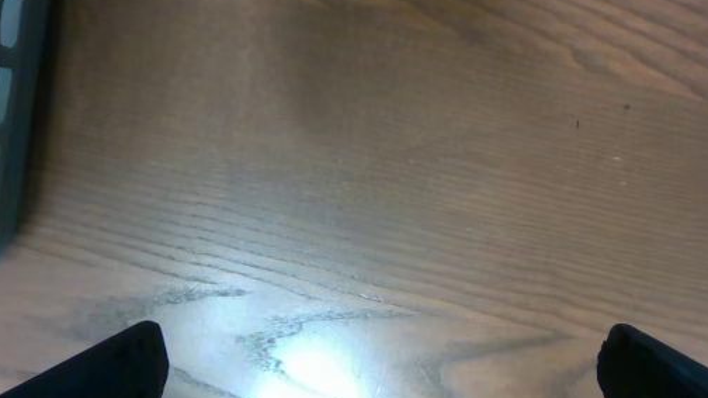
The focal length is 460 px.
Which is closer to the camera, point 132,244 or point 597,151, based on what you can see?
point 132,244

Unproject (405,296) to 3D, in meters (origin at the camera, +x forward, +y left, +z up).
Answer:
(0.300, -0.034, -0.063)

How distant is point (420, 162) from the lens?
29.2cm

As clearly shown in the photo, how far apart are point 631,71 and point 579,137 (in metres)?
0.060

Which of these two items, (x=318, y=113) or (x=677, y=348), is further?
(x=677, y=348)

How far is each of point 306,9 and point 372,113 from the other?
74mm

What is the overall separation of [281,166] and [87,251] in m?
0.123

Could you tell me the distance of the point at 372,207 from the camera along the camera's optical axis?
29.1 centimetres

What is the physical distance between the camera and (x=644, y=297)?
1.050 feet

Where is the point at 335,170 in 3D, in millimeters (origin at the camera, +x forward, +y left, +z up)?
(286, 11, 18)

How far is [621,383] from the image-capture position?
8.6 cm

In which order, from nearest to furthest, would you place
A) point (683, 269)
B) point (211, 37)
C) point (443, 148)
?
point (211, 37) → point (443, 148) → point (683, 269)

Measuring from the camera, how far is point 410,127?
0.947 ft

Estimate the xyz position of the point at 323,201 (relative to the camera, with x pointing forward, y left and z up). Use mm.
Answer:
(287, 18, -2)

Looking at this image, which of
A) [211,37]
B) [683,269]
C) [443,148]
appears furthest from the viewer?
[683,269]

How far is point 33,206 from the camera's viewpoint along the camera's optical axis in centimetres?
26.9

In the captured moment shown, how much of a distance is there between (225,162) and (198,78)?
5.2 cm

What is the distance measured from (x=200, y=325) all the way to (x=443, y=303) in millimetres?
155

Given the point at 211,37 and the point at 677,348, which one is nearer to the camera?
the point at 211,37

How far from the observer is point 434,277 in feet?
0.987

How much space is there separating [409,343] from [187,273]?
0.148m

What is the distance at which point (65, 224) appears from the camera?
0.272 m

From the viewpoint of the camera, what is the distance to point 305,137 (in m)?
0.282
